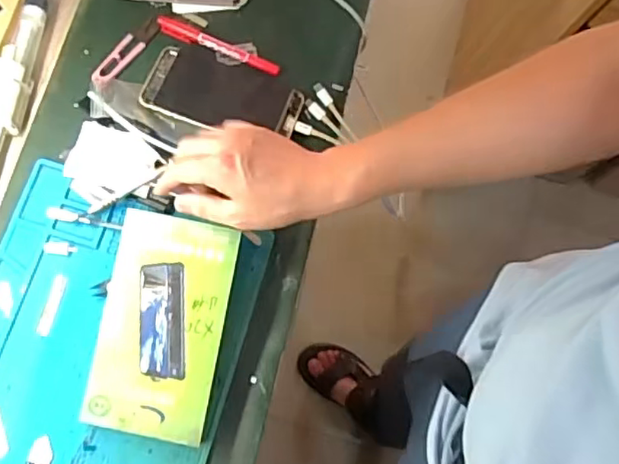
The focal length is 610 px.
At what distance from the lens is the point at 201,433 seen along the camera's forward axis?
1.697 ft

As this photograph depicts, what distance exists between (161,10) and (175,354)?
1.206 ft

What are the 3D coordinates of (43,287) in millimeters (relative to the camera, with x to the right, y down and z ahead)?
(-249, 52, 542)

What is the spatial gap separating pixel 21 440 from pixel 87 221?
20.3 centimetres

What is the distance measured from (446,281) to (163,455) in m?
0.883

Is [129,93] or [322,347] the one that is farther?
[322,347]

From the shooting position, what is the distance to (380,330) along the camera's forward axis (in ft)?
4.330

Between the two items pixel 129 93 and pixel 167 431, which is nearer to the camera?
pixel 167 431

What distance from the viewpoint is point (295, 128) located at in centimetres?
61.1

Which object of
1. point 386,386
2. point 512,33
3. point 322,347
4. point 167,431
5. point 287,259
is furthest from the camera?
point 322,347

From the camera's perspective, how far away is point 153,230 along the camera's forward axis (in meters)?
0.534

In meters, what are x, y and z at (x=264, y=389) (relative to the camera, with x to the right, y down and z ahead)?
(-0.042, 0.141, 0.550)

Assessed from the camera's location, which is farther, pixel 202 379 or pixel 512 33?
pixel 512 33

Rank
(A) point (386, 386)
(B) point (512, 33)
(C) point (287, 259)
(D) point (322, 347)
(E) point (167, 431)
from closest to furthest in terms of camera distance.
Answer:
(E) point (167, 431) → (C) point (287, 259) → (A) point (386, 386) → (B) point (512, 33) → (D) point (322, 347)

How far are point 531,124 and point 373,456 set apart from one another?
37.56 inches

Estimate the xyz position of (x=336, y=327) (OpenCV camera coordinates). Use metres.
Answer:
(0.052, 0.200, 1.306)

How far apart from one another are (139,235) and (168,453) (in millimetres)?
194

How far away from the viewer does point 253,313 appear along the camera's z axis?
56.9 cm

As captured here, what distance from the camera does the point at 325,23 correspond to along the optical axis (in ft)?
2.173

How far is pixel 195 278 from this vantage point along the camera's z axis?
534 mm

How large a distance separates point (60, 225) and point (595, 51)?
453mm

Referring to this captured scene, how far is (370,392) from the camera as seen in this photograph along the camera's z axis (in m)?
1.070

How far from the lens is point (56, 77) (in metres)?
0.594
